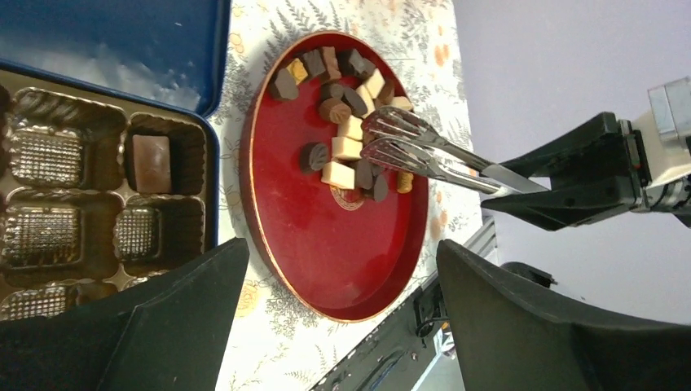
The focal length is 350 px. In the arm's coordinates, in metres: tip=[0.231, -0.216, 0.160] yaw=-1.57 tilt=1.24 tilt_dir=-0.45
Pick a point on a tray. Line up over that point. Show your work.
Tray: at (94, 236)
Where the gripper would land: (177, 245)
Offset right in the image ≈ -0.053 m
Offset up in the image ≈ 0.004 m
Image right, in the arm's axes = (cos(yaw), sin(yaw)) = (cos(-1.57), sin(-1.57)) = (0.001, -1.000)
Image up, in the arm's axes = (-sin(yaw), cos(yaw)) = (1.000, 0.001)
Move = offset right × image right + offset up × image up = -0.053 × (0.001, -1.000) + 0.004 × (1.000, 0.001) = (0.004, 0.053) m
Goal = tip + move = (0.231, -0.216) + (0.004, 0.053) = (0.235, -0.163) m
Length of the move = √(0.004² + 0.053²) = 0.053 m
Lined up to begin with (within 0.02 m)? 0.053 ≥ 0.02, so no
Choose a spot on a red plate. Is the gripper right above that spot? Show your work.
Red plate: at (339, 242)
Where the gripper would land: (177, 245)
Offset right in the image ≈ 0.172 m
Offset up in the image ≈ 0.007 m
Image right, in the arm's axes = (cos(yaw), sin(yaw)) = (cos(-1.57), sin(-1.57)) = (0.001, -1.000)
Image up, in the arm's axes = (-sin(yaw), cos(yaw)) = (1.000, 0.001)
Move = offset right × image right + offset up × image up = 0.172 × (0.001, -1.000) + 0.007 × (1.000, 0.001) = (0.007, -0.172) m
Goal = tip + move = (0.231, -0.216) + (0.007, -0.172) = (0.238, -0.388) m
Length of the move = √(0.007² + (-0.172)²) = 0.172 m
Lined up (within 0.02 m)? 0.172 ≥ 0.02, so no
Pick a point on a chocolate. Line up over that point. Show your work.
Chocolate: at (334, 110)
Where the gripper would land: (177, 245)
Offset right in the image ≈ 0.135 m
Offset up in the image ≈ 0.136 m
Image right, in the arm's axes = (cos(yaw), sin(yaw)) = (cos(-1.57), sin(-1.57)) = (0.001, -1.000)
Image up, in the arm's axes = (-sin(yaw), cos(yaw)) = (1.000, 0.001)
Move = offset right × image right + offset up × image up = 0.135 × (0.001, -1.000) + 0.136 × (1.000, 0.001) = (0.136, -0.135) m
Goal = tip + move = (0.231, -0.216) + (0.136, -0.135) = (0.367, -0.351) m
Length of the move = √(0.136² + (-0.135)²) = 0.192 m
Lined up to begin with (within 0.02 m)? 0.192 ≥ 0.02, so no
